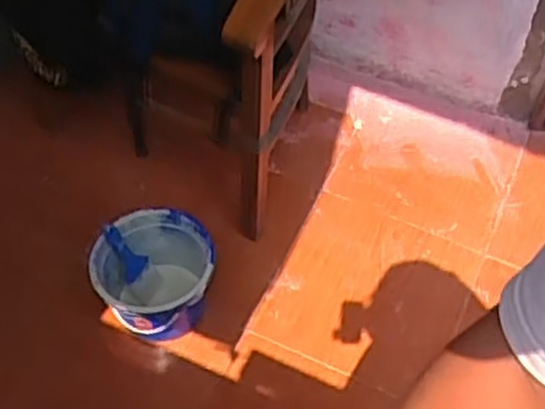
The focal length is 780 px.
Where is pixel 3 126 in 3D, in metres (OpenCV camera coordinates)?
(-0.684, -0.198, 2.016)

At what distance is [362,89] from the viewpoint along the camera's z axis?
2135mm

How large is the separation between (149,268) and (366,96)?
0.80 meters

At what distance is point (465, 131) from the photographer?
6.639 feet

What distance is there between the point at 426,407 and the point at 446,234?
1.54 m

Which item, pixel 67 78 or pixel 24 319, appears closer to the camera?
pixel 67 78

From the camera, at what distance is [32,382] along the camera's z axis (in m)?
1.74

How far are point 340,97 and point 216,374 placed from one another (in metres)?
0.90

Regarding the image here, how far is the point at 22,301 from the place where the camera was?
185.5 cm

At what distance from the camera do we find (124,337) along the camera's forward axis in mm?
1718

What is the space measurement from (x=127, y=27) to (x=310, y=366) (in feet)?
2.55

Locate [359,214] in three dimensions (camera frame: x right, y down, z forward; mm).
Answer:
(210, 25, 1870)

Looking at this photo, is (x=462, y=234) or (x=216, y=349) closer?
(x=216, y=349)

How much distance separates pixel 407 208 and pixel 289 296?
1.227 feet

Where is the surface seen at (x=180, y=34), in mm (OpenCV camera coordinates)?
(-171, -316, 1459)

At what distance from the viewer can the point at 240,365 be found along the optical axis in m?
1.63

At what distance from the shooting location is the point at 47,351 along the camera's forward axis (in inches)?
69.13

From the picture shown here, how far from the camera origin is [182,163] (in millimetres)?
1752

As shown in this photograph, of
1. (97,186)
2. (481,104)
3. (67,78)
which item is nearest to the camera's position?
(67,78)

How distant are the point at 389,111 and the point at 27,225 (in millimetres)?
975

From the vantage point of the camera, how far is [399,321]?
5.529 ft

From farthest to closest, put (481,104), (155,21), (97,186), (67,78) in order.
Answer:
(481,104) → (97,186) → (67,78) → (155,21)
